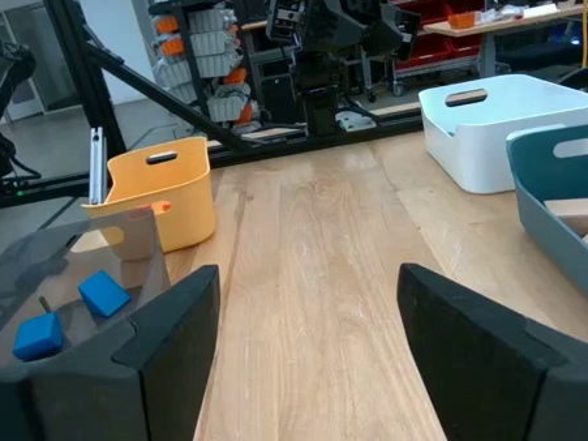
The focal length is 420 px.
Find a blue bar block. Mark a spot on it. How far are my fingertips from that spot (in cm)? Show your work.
Where the fingertips would meet: pixel (306, 279), depth ≈ 10.9 cm
Blue bar block: pixel (106, 296), depth ≈ 37.8 cm
Forward = object depth - fingertip depth = 37.8 - 10.9 = 26.9 cm
Right of the fingertips ≈ -15.4 cm
Down from the fingertips ≈ 6.2 cm
Total distance = √(forward² + right² + down²) = √(26.9² + (-15.4)² + 6.2²) = 31.6 cm
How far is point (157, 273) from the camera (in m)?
0.369
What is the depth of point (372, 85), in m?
3.639
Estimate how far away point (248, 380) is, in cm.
28.4
